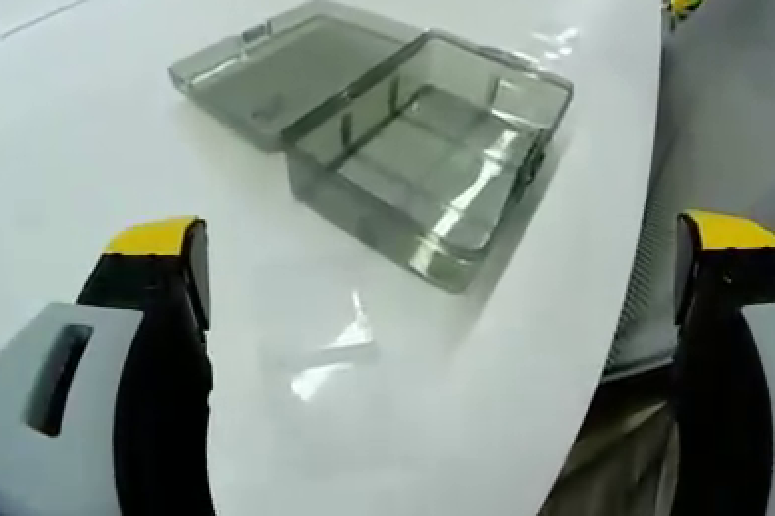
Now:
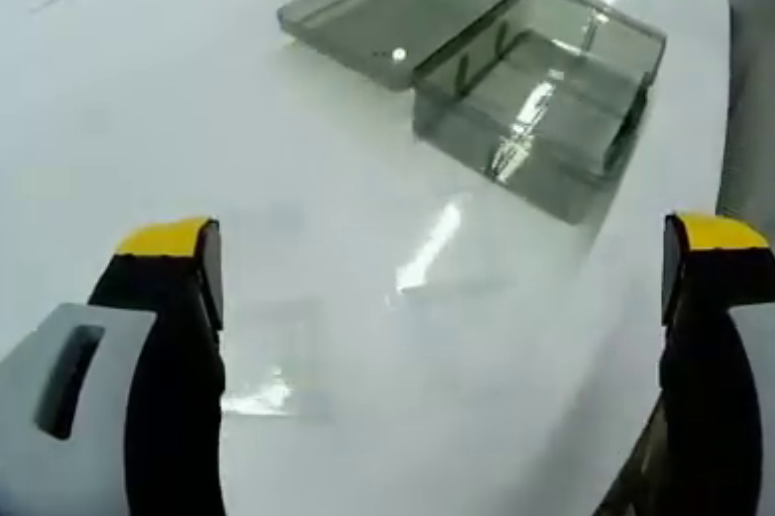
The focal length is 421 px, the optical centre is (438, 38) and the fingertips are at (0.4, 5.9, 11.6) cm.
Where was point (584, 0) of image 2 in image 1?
[485, 51]
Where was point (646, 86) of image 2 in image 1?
[543, 143]
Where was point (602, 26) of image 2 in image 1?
[505, 77]
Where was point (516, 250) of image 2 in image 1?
[393, 319]
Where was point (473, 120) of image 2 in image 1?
[345, 187]
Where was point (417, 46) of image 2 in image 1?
[299, 106]
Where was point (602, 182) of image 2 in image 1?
[491, 246]
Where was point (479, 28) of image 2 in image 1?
[365, 86]
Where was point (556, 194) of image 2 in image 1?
[438, 261]
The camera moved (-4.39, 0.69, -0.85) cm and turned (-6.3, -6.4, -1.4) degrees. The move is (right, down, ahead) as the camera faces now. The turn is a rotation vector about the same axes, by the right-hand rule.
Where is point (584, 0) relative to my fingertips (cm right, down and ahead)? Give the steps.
Match in image 1: (485, 51)
Lens distortion: too large to triangulate
Depth ≈ 30.7 cm
Right of the camera ≈ 11.2 cm
Down from the camera ≈ -2.9 cm
From the fingertips = (right, down, depth) - fingertips = (11.2, -2.9, 30.7) - (0.4, 5.9, 11.6) = (10.8, -8.8, 19.1) cm
Between the fingers? no
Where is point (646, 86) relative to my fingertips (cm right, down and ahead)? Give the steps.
Match in image 1: (543, 143)
Lens distortion: too large to triangulate
Depth ≈ 23.2 cm
Right of the camera ≈ 12.6 cm
Down from the camera ≈ 2.9 cm
From the fingertips = (right, down, depth) - fingertips = (12.6, 2.9, 23.2) - (0.4, 5.9, 11.6) = (12.2, -3.0, 11.6) cm
Between the fingers? no
